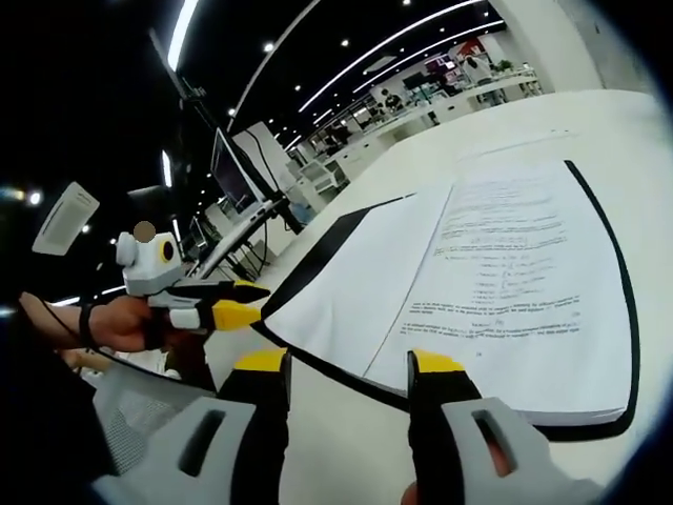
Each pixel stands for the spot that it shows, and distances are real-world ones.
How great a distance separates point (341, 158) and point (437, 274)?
9.644 ft

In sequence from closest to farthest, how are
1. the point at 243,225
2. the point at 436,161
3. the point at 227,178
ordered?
the point at 436,161, the point at 243,225, the point at 227,178

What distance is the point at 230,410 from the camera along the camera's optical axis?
0.173 ft

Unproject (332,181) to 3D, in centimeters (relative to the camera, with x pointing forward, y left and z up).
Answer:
(315.2, 17.7, 112.8)

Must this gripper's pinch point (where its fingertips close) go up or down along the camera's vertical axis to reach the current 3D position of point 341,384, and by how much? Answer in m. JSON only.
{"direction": "down", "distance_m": 0.044}

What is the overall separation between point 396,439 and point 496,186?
11.20 inches

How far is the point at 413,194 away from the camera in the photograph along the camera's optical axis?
14.98 inches

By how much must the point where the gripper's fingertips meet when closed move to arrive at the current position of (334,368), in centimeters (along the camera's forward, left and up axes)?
(5.6, 1.3, -3.8)

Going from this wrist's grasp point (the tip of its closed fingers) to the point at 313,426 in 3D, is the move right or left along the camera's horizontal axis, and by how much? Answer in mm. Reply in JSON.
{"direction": "left", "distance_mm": 29}

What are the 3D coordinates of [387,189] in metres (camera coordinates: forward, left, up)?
(0.485, -0.097, 0.155)

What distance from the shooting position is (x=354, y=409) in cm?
13.8

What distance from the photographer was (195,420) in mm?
43

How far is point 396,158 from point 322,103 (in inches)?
209.86

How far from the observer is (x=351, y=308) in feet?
0.736

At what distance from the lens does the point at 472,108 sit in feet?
5.154

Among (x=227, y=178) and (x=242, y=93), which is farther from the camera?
(x=242, y=93)

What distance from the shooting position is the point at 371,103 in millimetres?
4787

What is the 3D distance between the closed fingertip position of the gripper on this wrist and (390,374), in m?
0.035

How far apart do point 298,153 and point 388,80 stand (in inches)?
125.37

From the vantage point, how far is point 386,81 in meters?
4.462

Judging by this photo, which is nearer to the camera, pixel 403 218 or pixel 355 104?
pixel 403 218

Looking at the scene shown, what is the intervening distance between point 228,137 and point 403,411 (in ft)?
2.012

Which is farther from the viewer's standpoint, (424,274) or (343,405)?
(424,274)

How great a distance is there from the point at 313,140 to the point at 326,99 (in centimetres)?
119.4

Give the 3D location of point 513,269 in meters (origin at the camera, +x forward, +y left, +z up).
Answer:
(0.133, -0.128, -0.009)

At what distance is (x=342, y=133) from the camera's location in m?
4.505

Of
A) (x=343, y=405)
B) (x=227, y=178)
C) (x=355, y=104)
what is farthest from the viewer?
(x=355, y=104)
